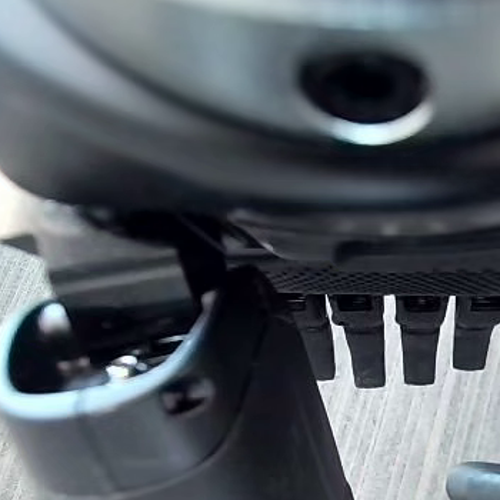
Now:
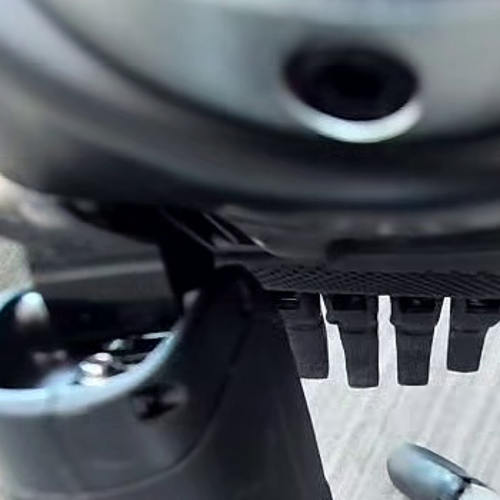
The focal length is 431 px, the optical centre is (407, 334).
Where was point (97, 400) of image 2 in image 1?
moved
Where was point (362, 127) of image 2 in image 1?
moved
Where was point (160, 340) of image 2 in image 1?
moved
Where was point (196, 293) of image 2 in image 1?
on the gripper
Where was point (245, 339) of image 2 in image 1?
on the gripper
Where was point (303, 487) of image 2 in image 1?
on the gripper
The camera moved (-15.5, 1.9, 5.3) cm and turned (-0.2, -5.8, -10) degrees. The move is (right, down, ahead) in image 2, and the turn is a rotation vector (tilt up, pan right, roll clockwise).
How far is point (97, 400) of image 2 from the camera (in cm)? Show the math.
Match in image 1: it moved, so can't triangulate
Depth ≈ 4.6 cm
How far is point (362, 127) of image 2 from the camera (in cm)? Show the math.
Match in image 1: it moved, so can't triangulate
Depth ≈ 4.6 cm
